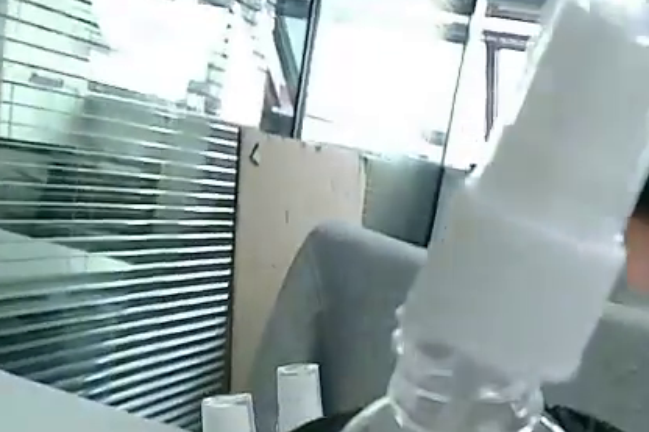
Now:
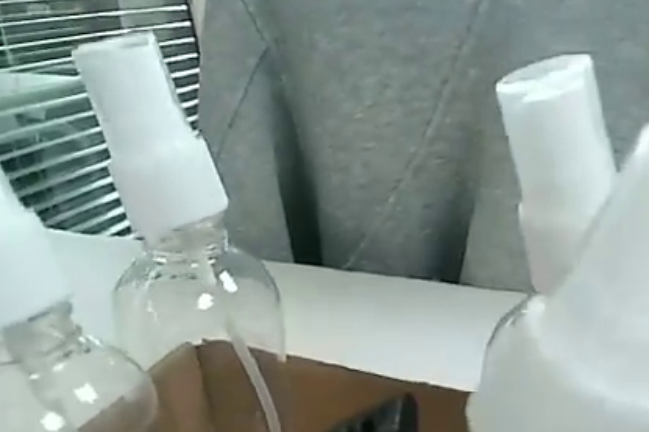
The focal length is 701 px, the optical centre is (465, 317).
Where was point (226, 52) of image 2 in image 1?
[290, 310]
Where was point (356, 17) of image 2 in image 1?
[390, 307]
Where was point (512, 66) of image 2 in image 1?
hidden
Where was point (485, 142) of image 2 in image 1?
hidden
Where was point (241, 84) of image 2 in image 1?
[296, 332]
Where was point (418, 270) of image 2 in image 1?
out of view
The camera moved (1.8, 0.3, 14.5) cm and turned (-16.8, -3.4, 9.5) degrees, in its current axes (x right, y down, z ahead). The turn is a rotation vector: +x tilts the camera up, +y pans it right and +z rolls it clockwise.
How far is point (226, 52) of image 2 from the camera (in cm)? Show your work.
In image 1: (290, 310)
Lens distortion: small
Without the rotation = (290, 310) rotated by (16.8, 3.4, -9.5) degrees = (311, 127)
Parallax in x = 311 - 226 = 85 px
Pixels from centre = 311 - 465 = -154 px
Depth = (focal length × move right - pixels from centre × move ahead) / parallax = (701 × 1.8 - (-154) × 14.5) / 85 = (1261.8 - (-2233)) / 85 = 3494.8 / 85 = 41.1 cm
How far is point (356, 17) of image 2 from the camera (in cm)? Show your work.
In image 1: (390, 307)
Lens distortion: small
Without the rotation = (390, 307) rotated by (16.8, 3.4, -9.5) degrees = (411, 106)
Parallax in y = 106 - 17 = 89 px
Pixels from centre = 106 - 317 = -211 px
Depth = (focal length × move down - pixels from centre × move ahead) / parallax = (701 × 0.3 - (-211) × 14.5) / 89 = (210.3 - (-3059.5)) / 89 = 3269.8 / 89 = 36.7 cm
